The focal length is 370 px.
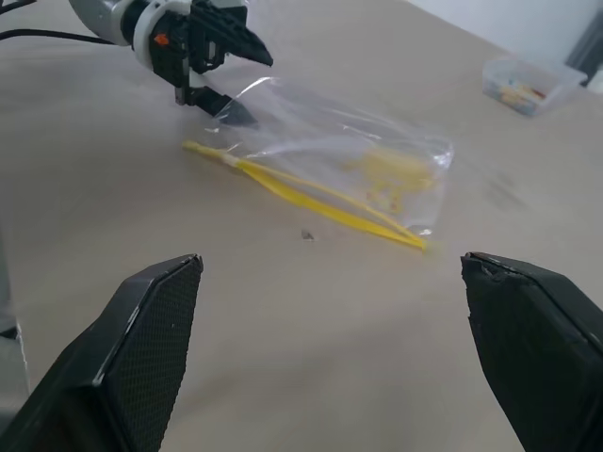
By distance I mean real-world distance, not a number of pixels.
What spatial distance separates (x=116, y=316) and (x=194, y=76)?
1.243 feet

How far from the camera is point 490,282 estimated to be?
0.273ft

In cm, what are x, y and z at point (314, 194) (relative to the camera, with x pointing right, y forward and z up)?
(1.5, 30.1, 2.6)

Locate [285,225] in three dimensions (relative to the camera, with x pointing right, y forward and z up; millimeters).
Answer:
(-8, 275, 0)

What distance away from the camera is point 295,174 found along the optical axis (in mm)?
315

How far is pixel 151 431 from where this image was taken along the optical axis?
0.07 m

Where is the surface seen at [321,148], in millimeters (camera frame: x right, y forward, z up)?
(24, 342, 72)

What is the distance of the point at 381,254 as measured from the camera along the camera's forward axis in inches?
10.44

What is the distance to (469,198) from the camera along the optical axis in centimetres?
32.3

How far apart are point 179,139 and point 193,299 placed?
26.5 cm

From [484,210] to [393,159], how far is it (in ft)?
0.30

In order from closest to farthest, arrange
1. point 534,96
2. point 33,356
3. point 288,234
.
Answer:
1. point 33,356
2. point 288,234
3. point 534,96

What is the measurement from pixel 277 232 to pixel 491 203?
7.69 inches

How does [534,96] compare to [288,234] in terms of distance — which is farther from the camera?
[534,96]

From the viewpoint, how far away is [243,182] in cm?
30.1

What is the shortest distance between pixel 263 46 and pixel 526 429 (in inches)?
12.44

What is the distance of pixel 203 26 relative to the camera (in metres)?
0.30

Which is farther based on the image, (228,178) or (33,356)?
(228,178)

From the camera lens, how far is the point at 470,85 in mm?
507

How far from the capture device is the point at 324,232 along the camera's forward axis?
0.28 meters

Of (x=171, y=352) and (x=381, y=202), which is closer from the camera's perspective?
(x=171, y=352)

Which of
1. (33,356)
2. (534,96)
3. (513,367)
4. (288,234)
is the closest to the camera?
(513,367)

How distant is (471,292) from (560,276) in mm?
22
